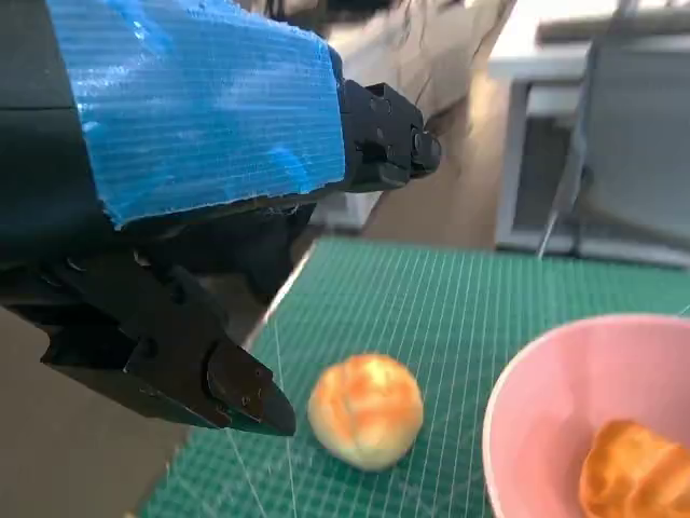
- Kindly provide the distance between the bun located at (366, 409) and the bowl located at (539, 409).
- 103 millimeters
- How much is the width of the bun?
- 75 millimeters
